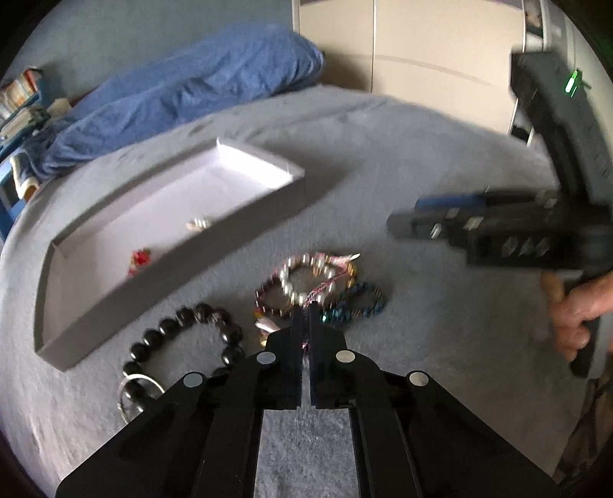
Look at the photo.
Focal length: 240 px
(1) what depth is the shallow grey box near (238, 238) at
Don't use digits.
Solution: one hundred eighty millimetres
(2) distance camera the blue blanket near (184, 96)
Don't use digits.
Solution: six hundred thirty-two millimetres
(3) Give the depth of pixel (373, 269) relative to the camera. Don't use digits.
Solution: one hundred seventy millimetres
(4) Of the two, pixel (305, 222) and pixel (347, 333), which is closest to the camera?
Solution: pixel (347, 333)
(5) Check: pixel (341, 127) nearer than 550 millimetres to camera? Write 1 for yes and 0 for no.
Solution: 1
